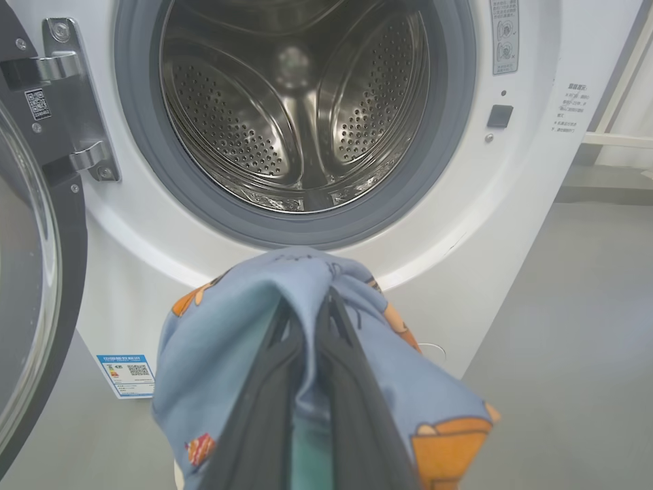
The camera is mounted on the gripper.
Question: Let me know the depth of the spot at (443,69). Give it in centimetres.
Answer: 30.9

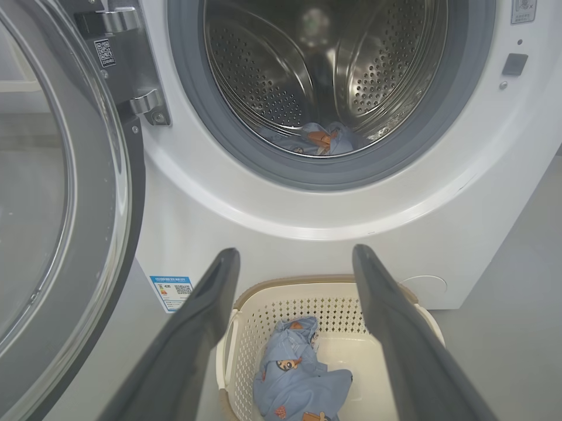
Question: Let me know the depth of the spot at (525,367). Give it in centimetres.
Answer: 44.4

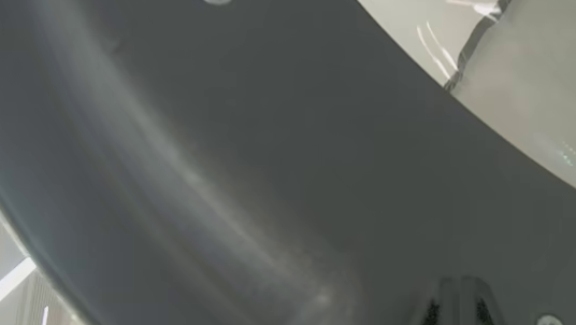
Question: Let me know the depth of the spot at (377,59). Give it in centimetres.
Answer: 14.7

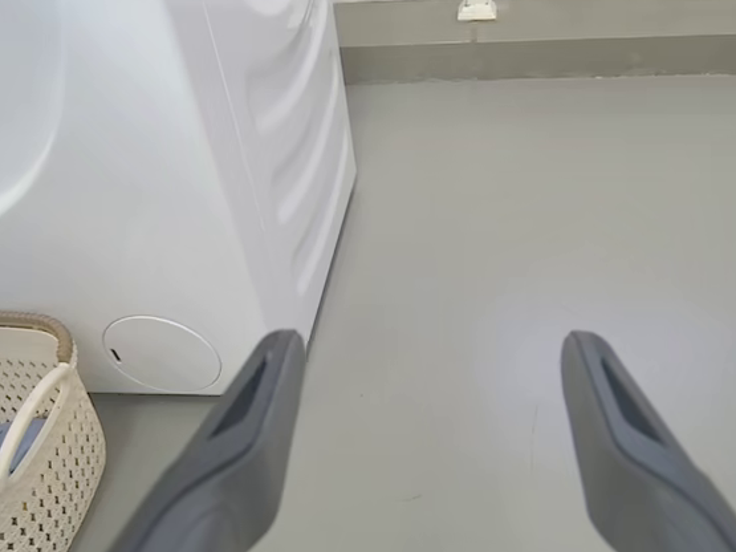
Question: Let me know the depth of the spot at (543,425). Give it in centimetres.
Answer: 58.3

